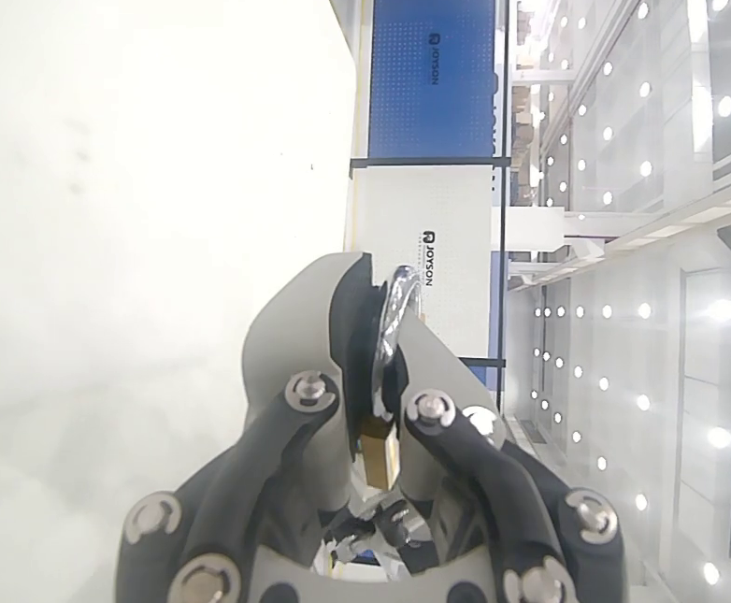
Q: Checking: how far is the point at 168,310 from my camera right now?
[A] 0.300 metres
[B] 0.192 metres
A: A
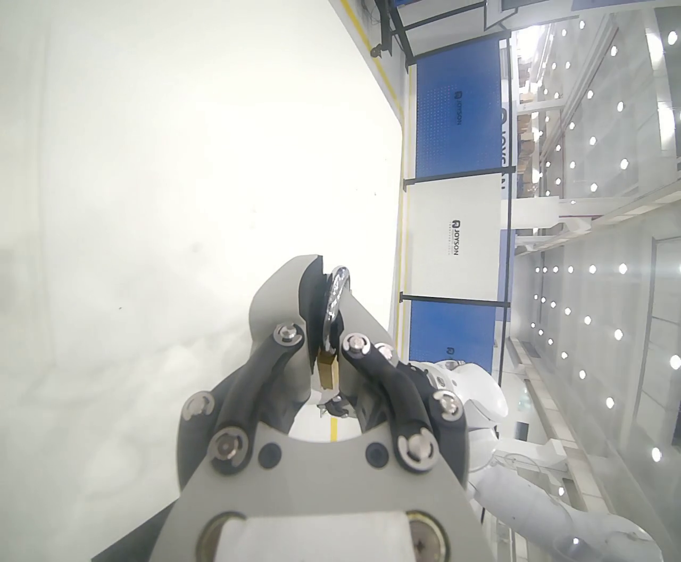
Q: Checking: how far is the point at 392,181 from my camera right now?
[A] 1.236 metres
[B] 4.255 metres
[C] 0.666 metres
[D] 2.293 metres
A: C
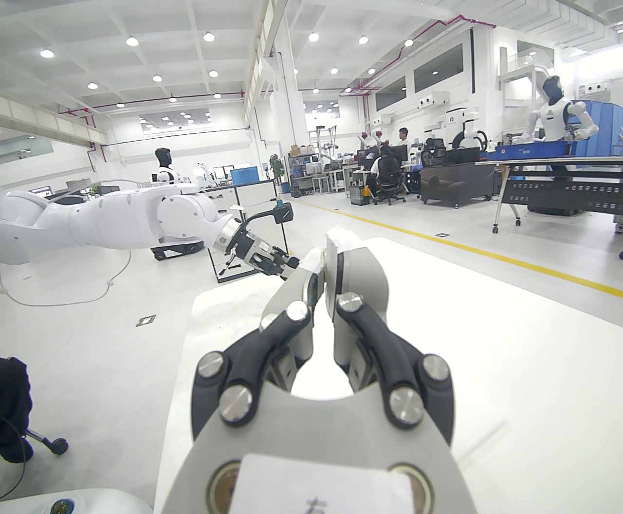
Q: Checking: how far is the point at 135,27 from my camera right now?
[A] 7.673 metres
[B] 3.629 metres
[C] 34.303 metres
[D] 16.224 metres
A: B
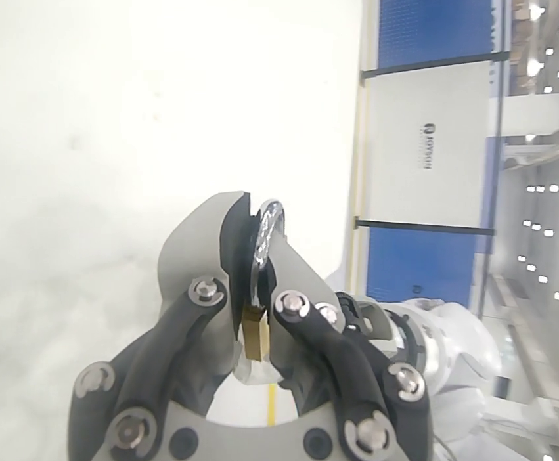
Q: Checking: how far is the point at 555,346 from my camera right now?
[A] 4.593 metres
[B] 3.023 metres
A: A
